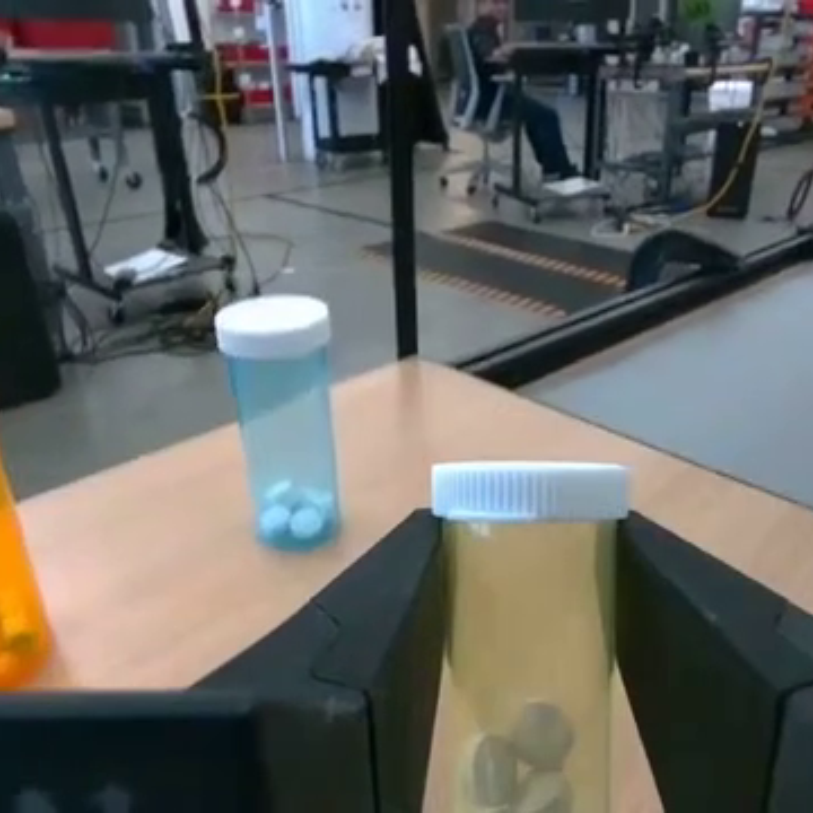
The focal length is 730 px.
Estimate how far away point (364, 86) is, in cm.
510.9
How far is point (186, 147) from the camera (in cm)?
301.8
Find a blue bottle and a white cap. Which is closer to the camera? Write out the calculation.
Blue bottle: pixel (269, 328), depth ≈ 16.6 cm
White cap: pixel (486, 493), depth ≈ 9.5 cm
Comparison: 9.5 < 16.6
Closer: white cap
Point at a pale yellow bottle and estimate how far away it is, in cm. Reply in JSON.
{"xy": [531, 516], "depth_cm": 9.4}
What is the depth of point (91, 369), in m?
2.50
